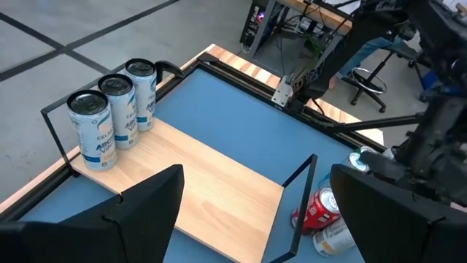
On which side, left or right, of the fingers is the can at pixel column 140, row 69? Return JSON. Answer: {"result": "left"}
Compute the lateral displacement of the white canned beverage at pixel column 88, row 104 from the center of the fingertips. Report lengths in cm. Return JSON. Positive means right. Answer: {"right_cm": -23.3}
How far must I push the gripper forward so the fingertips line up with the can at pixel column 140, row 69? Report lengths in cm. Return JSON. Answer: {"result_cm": 35.9}
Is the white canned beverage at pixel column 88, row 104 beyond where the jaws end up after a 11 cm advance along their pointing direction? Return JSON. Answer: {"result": true}
